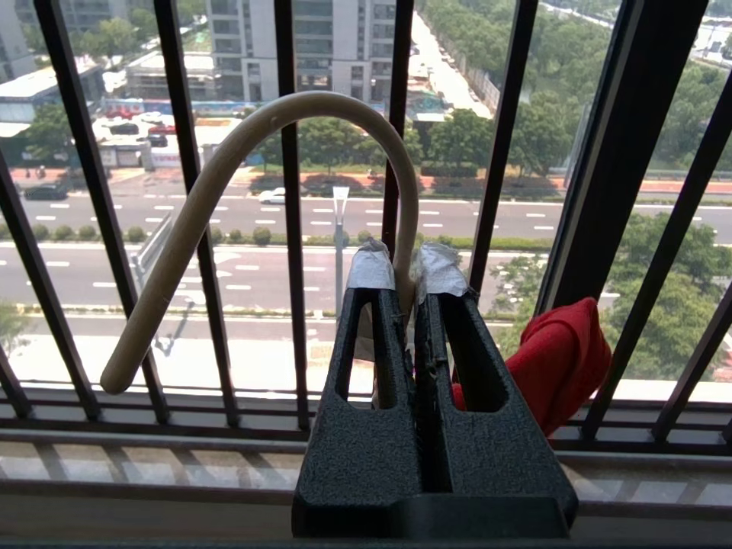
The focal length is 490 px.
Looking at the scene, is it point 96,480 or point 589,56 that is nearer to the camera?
point 589,56

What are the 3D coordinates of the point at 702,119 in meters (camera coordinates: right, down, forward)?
(0.338, -0.156, 0.508)

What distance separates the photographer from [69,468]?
711 mm

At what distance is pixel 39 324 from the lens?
26.77 inches

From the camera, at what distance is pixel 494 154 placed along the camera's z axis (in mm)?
517

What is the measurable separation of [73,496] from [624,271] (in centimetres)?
80.5

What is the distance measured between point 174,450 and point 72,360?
7.56 inches

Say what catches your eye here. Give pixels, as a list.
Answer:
- slim hook (219, 174)

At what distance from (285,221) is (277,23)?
8.00 inches

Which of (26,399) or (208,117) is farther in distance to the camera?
(26,399)

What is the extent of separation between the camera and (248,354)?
710 millimetres

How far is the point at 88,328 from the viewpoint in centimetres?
68.7

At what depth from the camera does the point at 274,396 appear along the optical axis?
74.8 cm

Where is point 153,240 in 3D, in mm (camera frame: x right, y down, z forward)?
(-260, -41, 612)

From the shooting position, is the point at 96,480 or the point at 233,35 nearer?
the point at 233,35

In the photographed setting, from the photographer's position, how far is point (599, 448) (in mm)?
722

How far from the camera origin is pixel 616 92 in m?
0.467

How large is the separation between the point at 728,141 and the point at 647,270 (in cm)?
15.9
